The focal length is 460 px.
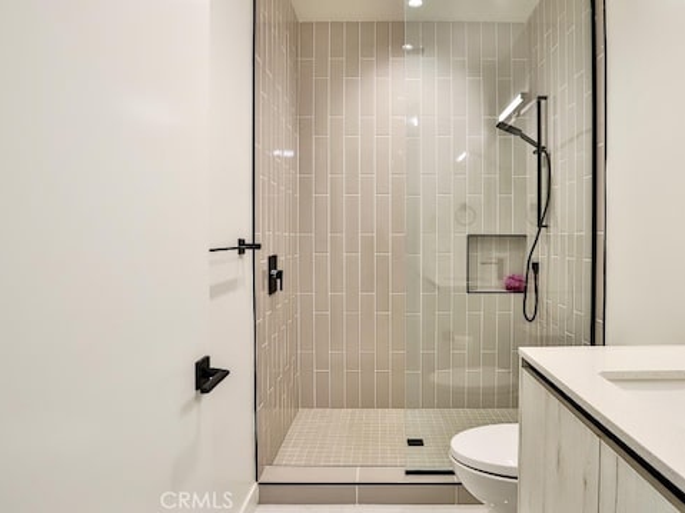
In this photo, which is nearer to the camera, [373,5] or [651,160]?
[651,160]

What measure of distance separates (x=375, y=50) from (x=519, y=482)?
2.58m

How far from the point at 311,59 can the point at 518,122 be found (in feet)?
5.07

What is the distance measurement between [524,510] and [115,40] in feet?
4.85

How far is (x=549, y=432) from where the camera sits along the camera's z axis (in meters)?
1.10

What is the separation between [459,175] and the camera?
202cm

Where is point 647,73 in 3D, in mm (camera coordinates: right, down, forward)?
(1072, -644, 1538)

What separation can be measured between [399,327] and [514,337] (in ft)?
3.47

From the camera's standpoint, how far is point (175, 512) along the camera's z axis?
85 centimetres

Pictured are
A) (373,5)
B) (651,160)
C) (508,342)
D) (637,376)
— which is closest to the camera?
(637,376)

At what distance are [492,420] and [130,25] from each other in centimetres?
198

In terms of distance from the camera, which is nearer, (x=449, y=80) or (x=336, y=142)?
(x=449, y=80)

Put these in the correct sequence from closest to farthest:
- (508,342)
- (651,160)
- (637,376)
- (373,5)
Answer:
(637,376) → (651,160) → (508,342) → (373,5)

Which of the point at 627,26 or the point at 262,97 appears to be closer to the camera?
the point at 627,26

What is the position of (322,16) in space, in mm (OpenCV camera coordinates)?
(-119, -1509, 2893)

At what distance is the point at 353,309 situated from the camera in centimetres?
301

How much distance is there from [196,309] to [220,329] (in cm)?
71

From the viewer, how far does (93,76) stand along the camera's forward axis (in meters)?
0.62

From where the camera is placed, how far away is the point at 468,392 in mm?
2069

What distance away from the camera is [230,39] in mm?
1722

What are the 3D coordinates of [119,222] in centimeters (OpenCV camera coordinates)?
(-32, -5, 68)

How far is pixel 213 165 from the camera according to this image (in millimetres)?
1580

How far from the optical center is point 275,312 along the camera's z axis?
246cm
